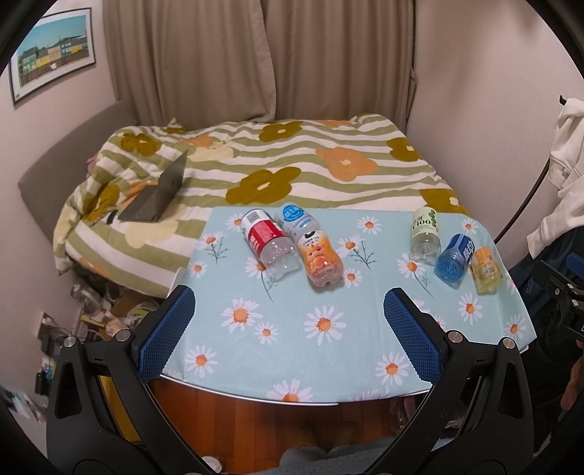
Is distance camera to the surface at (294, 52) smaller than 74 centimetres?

No.

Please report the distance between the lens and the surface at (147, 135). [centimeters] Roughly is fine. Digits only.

112

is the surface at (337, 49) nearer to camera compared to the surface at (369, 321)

No.

